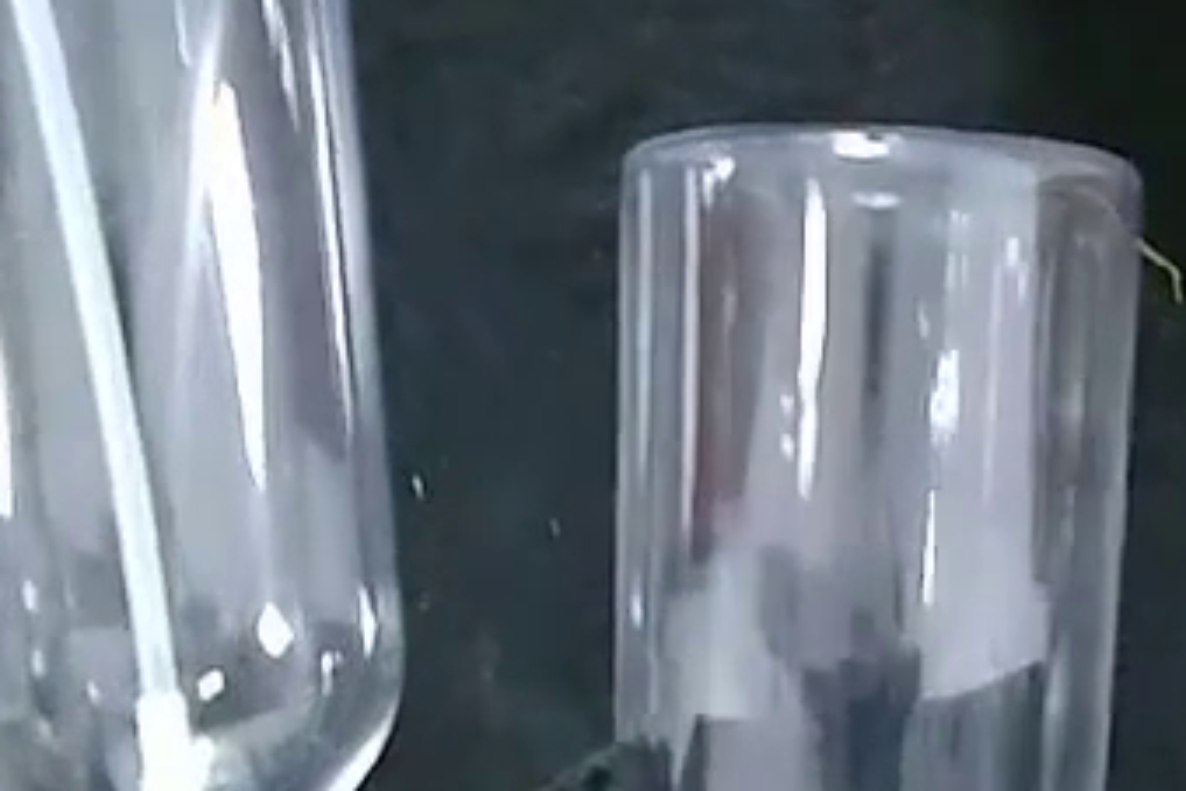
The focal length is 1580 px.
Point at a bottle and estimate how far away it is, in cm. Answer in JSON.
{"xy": [876, 320], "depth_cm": 11.3}
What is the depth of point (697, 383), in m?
0.118
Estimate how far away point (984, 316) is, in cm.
11.4
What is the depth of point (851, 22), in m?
0.147
